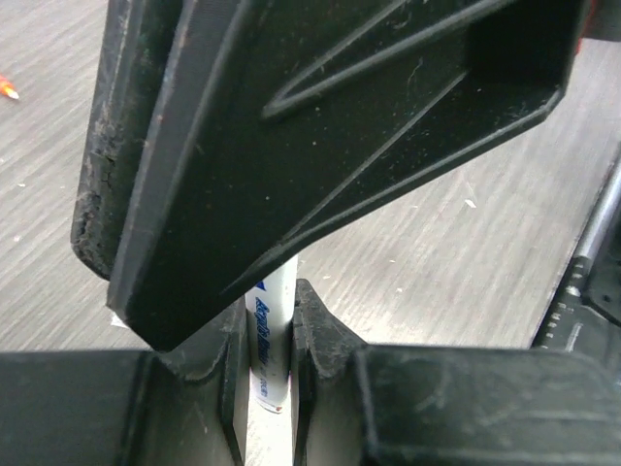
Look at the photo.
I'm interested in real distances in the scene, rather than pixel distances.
Any idea how far point (x=127, y=158) is from point (x=566, y=38)? Round it. Spell it out.
Seven centimetres
Depth to point (x=566, y=38), please. Round it. Spell it out.
Seven centimetres
Report the depth value at point (x=514, y=158). Round it. Spell it out.
Forty-one centimetres
If I'm looking through this camera, how far away is point (x=600, y=77)? Round it. Spell it out.
Forty-nine centimetres
In terms of depth, which comes first from the camera: point (x=49, y=136) or point (x=608, y=280)?
Point (x=49, y=136)
which one is more distant point (x=127, y=158) or point (x=561, y=212)
Point (x=561, y=212)
